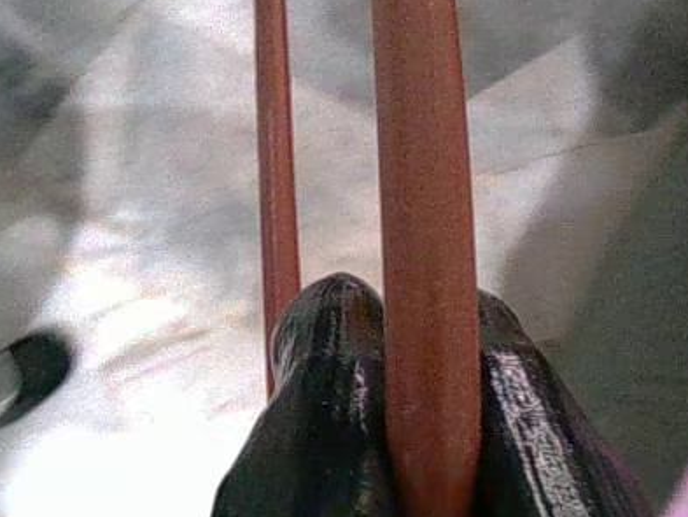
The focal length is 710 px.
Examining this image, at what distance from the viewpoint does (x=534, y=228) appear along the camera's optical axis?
0.922 meters

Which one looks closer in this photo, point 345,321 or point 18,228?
point 345,321

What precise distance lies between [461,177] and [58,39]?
2.673 ft

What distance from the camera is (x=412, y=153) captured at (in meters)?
0.071

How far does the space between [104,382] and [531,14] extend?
0.714 m

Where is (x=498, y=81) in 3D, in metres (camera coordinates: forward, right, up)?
(0.937, 0.201, 0.229)

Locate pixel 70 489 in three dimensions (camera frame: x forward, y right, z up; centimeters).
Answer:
(71.5, -27.9, -23.6)

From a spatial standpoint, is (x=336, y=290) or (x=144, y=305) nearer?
(x=336, y=290)

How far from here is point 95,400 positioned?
734 millimetres

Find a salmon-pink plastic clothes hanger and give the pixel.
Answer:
(424, 125)

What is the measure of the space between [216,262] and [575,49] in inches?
22.40

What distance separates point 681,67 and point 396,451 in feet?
3.643

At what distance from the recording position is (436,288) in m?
0.065

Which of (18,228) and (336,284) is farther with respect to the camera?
(18,228)

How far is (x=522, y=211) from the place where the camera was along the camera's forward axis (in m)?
0.921

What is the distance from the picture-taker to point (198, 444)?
2.485ft

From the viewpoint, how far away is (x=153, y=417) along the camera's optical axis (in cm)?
74.8

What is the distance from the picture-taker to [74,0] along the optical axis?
795mm
